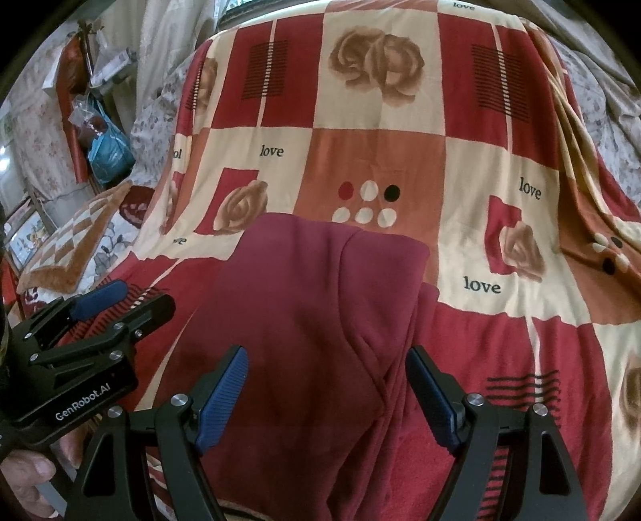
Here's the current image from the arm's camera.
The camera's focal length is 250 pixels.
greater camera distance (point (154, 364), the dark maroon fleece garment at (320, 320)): point (154, 364)
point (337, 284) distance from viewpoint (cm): 18
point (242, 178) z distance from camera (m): 0.45
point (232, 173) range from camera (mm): 453
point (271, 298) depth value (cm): 19
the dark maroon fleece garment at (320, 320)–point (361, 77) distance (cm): 45
